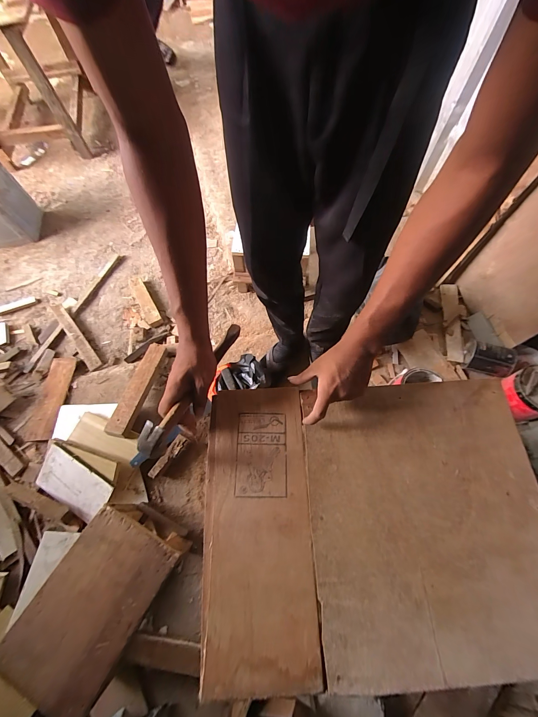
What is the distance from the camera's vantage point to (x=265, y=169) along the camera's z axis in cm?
48.6

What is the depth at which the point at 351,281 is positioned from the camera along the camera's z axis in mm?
594

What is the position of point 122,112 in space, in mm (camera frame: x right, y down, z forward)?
(-147, -247, 289)

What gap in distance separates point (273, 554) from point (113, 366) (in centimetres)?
99.3

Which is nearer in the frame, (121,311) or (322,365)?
(322,365)

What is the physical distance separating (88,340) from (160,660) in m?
1.058

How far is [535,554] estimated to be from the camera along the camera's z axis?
15.40 inches

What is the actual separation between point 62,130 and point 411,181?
200.2 centimetres

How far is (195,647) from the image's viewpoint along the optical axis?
77.9 centimetres

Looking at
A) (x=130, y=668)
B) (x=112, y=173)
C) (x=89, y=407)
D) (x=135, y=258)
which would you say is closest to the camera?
(x=130, y=668)

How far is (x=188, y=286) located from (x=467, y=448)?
1.607ft

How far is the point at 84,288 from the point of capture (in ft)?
4.218

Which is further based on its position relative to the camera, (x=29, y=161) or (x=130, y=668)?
(x=29, y=161)

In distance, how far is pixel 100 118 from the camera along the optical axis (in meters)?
1.914

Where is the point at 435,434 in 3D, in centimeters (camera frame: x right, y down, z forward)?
(26.6, 12.1, 45.6)

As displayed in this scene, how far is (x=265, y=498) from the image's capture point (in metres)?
0.431

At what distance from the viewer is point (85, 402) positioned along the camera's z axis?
3.489 ft

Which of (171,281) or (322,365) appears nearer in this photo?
(171,281)

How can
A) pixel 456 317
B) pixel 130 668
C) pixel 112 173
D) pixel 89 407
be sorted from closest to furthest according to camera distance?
pixel 130 668
pixel 89 407
pixel 456 317
pixel 112 173

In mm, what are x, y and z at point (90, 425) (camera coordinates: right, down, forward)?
(-593, 223, 956)

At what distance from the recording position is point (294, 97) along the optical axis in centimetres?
38.8

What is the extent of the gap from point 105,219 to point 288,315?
1220 millimetres

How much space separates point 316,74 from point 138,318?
3.455 feet
